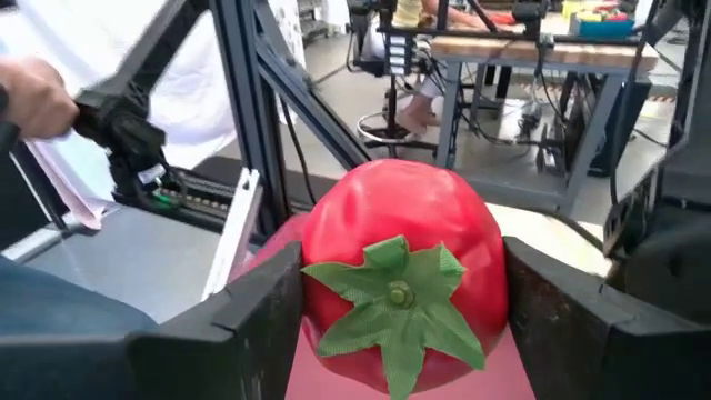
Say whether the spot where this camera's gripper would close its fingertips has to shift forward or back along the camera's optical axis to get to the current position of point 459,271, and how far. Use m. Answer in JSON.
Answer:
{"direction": "back", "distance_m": 0.024}

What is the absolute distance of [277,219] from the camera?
38.9 centimetres

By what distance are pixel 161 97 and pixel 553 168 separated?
2.17 metres

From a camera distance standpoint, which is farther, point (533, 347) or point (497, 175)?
point (497, 175)

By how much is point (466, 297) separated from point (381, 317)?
0.02m

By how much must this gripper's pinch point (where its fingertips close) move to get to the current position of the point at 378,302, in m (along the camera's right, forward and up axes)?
(-0.005, -0.018, -0.007)

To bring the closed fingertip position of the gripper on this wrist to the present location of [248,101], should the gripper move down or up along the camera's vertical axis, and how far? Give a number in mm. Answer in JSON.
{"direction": "up", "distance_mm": 108}

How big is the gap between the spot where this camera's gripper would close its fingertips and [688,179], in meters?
0.25

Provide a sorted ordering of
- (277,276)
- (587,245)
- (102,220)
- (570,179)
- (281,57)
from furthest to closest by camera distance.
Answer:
(102,220) > (570,179) > (587,245) > (281,57) > (277,276)

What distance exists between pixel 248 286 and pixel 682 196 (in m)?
0.28

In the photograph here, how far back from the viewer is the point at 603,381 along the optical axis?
0.202ft

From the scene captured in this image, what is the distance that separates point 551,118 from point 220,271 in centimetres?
242.2

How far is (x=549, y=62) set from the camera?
1.31 meters

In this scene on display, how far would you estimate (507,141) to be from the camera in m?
2.10

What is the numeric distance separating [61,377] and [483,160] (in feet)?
6.98

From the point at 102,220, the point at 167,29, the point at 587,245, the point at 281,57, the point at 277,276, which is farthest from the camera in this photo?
the point at 102,220

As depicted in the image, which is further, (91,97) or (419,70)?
(419,70)

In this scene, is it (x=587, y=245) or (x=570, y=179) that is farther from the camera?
(x=570, y=179)

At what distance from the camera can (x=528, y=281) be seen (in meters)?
0.08

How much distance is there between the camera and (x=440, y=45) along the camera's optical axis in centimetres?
147.0

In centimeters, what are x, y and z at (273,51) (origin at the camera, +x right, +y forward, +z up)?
(-6.7, 29.7, 12.3)

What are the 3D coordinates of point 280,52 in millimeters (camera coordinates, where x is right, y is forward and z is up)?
(-62, 299, 123)

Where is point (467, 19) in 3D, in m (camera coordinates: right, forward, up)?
(0.478, 1.531, 0.775)

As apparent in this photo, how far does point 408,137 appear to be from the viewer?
2346mm

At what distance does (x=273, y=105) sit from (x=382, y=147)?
2.03 m

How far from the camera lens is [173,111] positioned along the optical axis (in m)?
2.15

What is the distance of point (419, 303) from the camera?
90 millimetres
